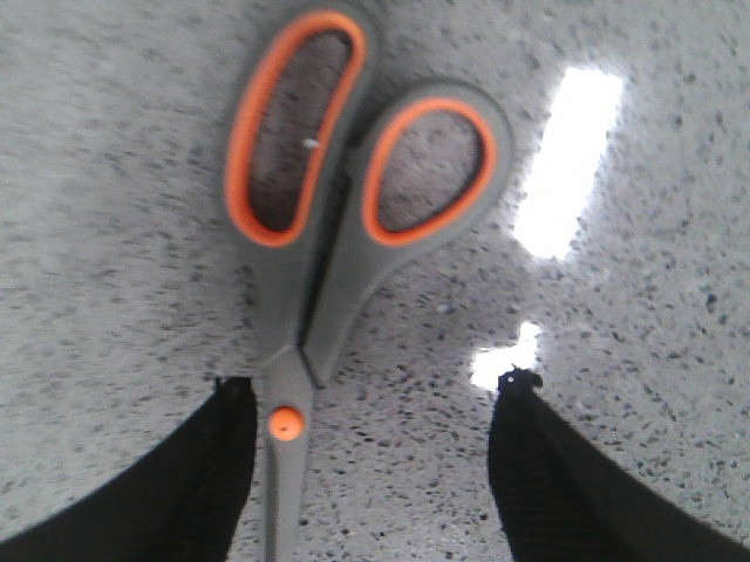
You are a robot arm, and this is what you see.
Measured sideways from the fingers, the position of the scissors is 2 cm left.
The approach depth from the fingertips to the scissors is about 6 cm.
